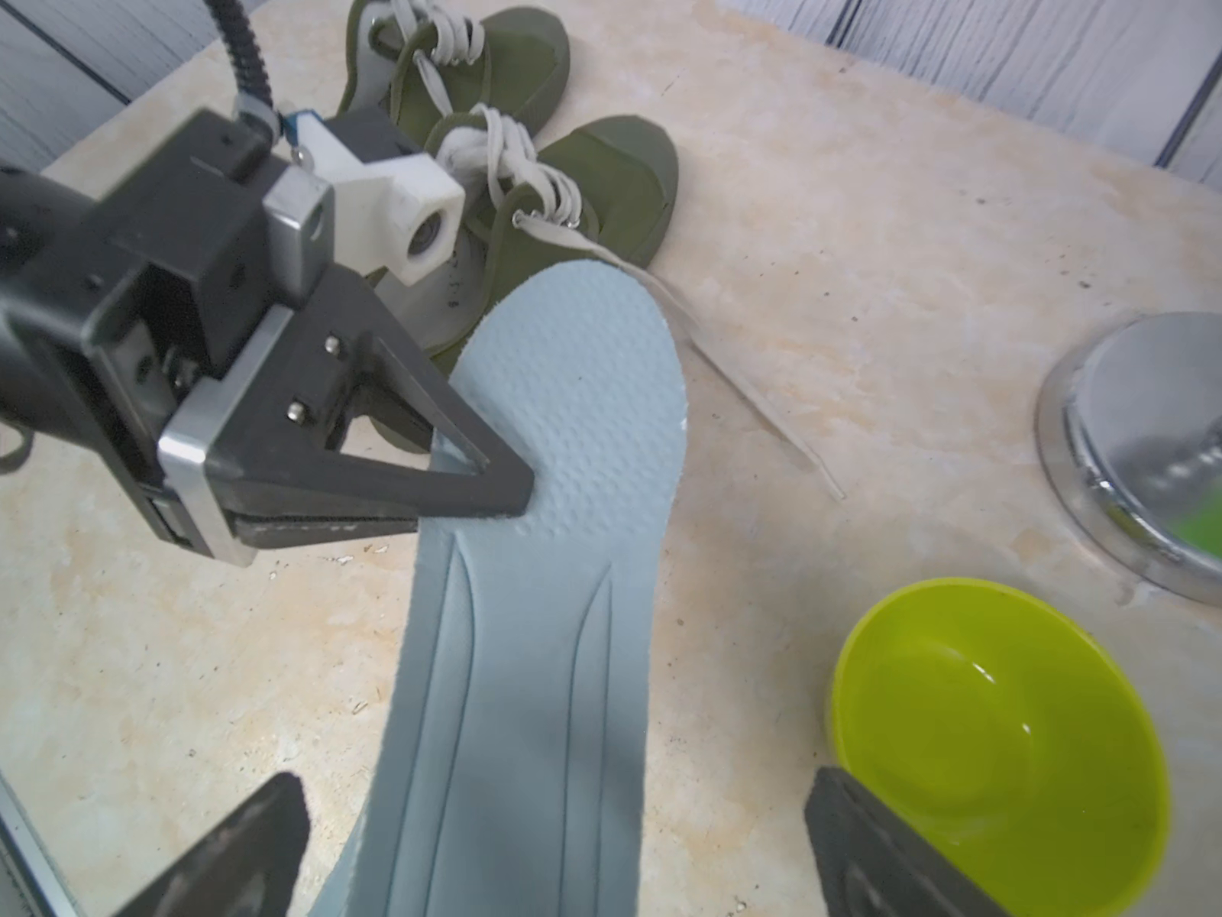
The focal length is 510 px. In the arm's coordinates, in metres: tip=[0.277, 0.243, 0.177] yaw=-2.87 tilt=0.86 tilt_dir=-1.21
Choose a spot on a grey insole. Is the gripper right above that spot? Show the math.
Grey insole: pixel (499, 819)
Spot straight below the gripper: (572, 768)
Offset right in the image ≈ -0.015 m
Offset up in the image ≈ -0.009 m
Image right, in the arm's axes = (cos(yaw), sin(yaw)) = (cos(-2.87), sin(-2.87)) = (-0.963, -0.268)
Image up, in the arm's axes = (-sin(yaw), cos(yaw)) = (0.268, -0.963)
Move = offset right · image right + offset up · image up = -0.015 · (-0.963, -0.268) + (-0.009) · (0.268, -0.963) = (0.012, 0.013) m
Target = tip + move = (0.277, 0.243) + (0.012, 0.013) = (0.289, 0.256) m
Distance to move = √(0.012² + 0.013²) = 0.018 m
Lined up (within 0.02 m)? 0.018 < 0.02, so yes
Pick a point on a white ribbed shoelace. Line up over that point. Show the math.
White ribbed shoelace: pixel (499, 154)
Spot straight below the gripper: (572, 768)
Offset right in the image ≈ -0.043 m
Offset up in the image ≈ 0.255 m
Image right, in the arm's axes = (cos(yaw), sin(yaw)) = (cos(-2.87), sin(-2.87)) = (-0.963, -0.268)
Image up, in the arm's axes = (-sin(yaw), cos(yaw)) = (0.268, -0.963)
Move = offset right · image right + offset up · image up = -0.043 · (-0.963, -0.268) + 0.255 · (0.268, -0.963) = (0.110, -0.234) m
Target = tip + move = (0.277, 0.243) + (0.110, -0.234) = (0.387, 0.009) m
Distance to move = √(0.110² + (-0.234)²) = 0.259 m
Already lined up (within 0.02 m)? 0.259 ≥ 0.02, so no
